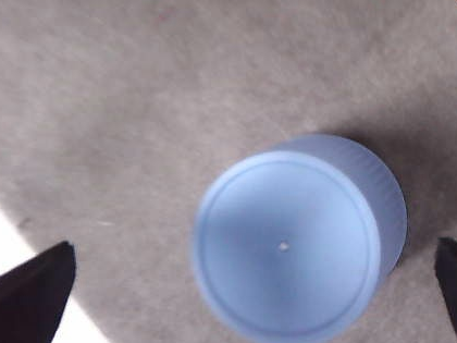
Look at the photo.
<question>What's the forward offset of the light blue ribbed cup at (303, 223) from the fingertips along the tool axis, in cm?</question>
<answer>1.9 cm</answer>
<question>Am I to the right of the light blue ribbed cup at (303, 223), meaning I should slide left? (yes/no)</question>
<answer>no</answer>
